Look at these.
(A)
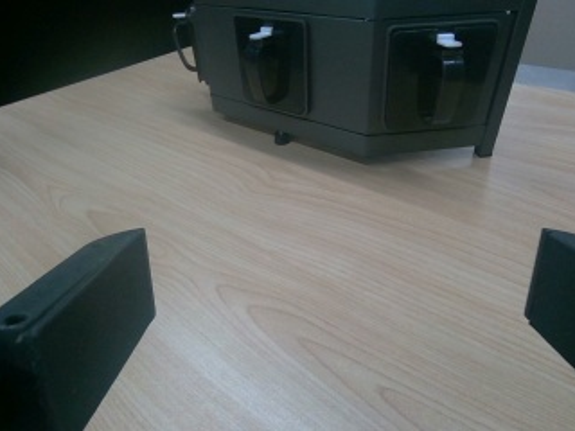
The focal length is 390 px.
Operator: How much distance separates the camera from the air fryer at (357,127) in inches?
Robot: 15.1
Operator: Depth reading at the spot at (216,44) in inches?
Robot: 18.6
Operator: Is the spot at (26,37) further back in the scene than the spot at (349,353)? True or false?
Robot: True
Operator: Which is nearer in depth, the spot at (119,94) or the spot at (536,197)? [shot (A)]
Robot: spot at (536,197)
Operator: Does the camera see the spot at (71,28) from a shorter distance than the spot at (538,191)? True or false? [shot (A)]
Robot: False
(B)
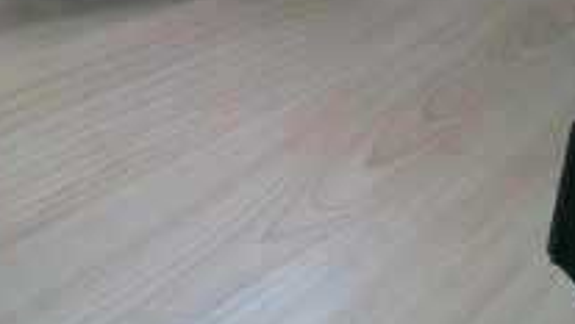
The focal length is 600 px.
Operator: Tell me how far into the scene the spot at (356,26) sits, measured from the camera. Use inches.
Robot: 17.4
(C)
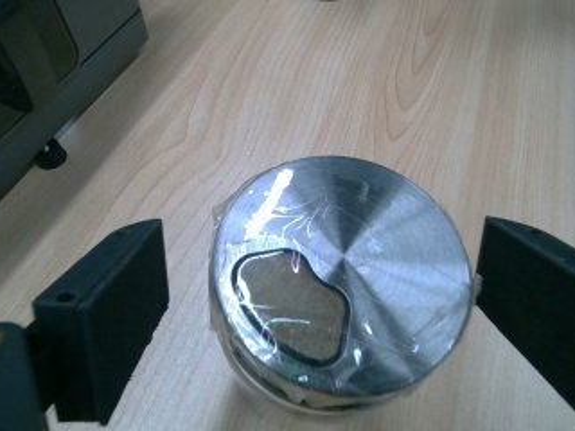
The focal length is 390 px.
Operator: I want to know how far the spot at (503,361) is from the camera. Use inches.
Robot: 9.0
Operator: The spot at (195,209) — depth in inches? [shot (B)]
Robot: 10.8
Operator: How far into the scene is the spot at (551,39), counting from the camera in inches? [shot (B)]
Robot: 19.7
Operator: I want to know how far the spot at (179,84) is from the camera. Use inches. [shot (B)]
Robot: 13.4
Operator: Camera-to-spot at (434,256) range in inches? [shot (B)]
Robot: 11.5
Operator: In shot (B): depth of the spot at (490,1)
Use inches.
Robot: 20.9
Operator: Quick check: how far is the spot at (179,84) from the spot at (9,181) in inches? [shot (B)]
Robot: 4.6
